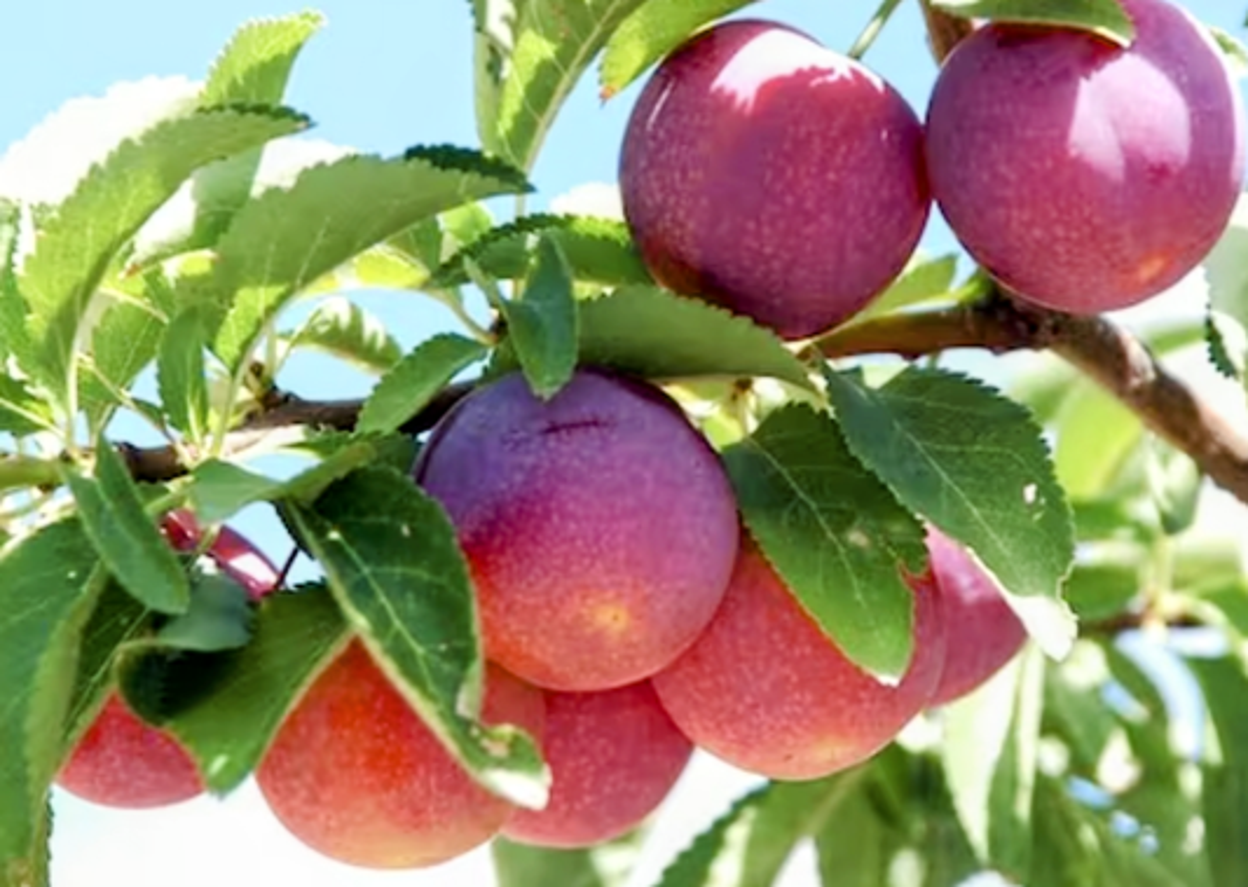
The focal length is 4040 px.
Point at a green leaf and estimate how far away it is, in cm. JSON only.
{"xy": [417, 616], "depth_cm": 61.9}
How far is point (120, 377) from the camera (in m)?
0.71
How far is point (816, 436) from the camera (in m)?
0.71
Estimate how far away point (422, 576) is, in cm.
62.8
